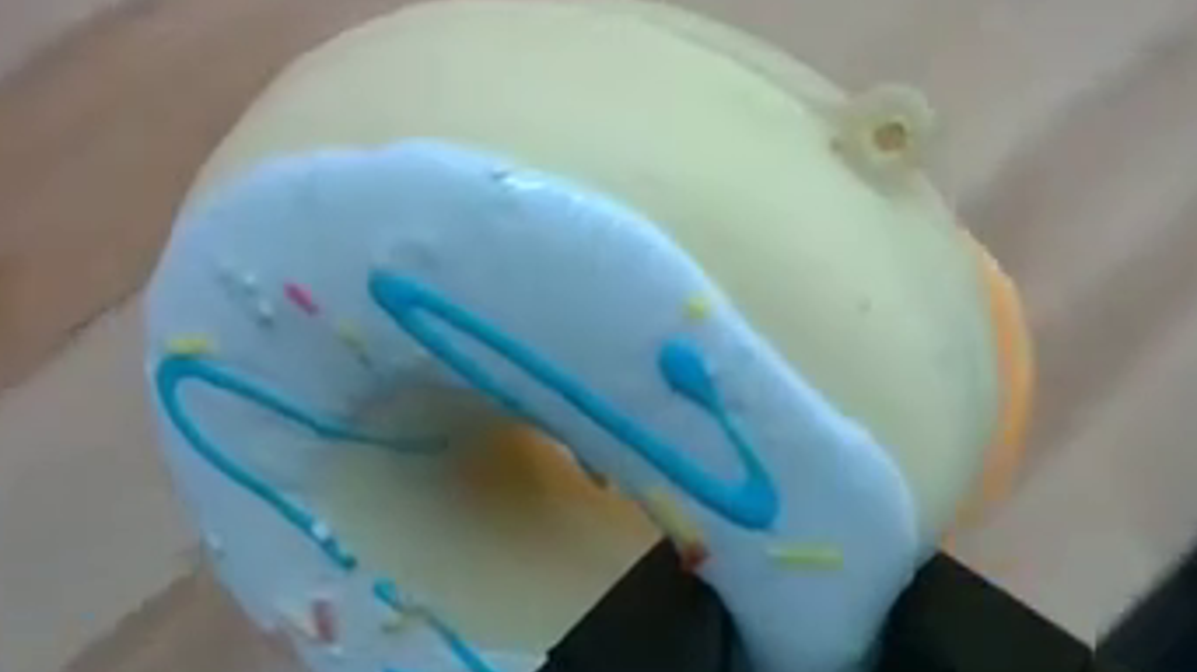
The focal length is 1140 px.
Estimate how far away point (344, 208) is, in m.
0.08
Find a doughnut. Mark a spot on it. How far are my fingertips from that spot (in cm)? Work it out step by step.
Where the fingertips would meet: at (790, 555), depth ≈ 11.0 cm
Doughnut: at (586, 309), depth ≈ 7.6 cm
Ahead = object depth - fingertip depth = 7.6 - 11.0 = -3.4 cm
Right of the fingertips ≈ -1.7 cm
Down from the fingertips ≈ -2.2 cm
Distance = √(ahead² + right² + down²) = √((-3.4)² + (-1.7)² + (-2.2)²) = 4.4 cm
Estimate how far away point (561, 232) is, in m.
0.07
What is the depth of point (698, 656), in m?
0.07
